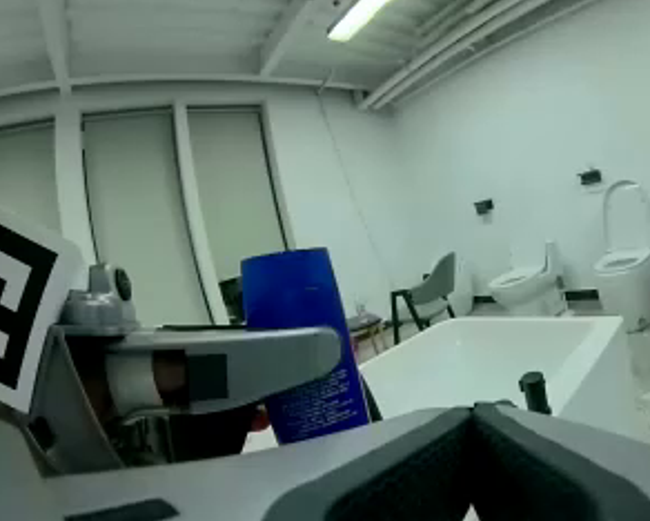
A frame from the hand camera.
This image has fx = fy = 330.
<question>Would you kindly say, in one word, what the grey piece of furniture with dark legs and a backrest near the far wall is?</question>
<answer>Chair</answer>
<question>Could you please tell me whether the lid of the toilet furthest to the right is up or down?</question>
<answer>The lid of the toilet furthest to the right is up.</answer>
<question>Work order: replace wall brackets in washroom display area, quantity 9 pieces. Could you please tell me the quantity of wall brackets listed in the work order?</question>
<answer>The work order lists 9 pieces.</answer>
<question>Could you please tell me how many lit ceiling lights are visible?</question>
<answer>There is one lit ceiling light visible.</answer>
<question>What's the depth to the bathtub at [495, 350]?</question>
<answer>The camera is 1088 mm from the bathtub at [495, 350].</answer>
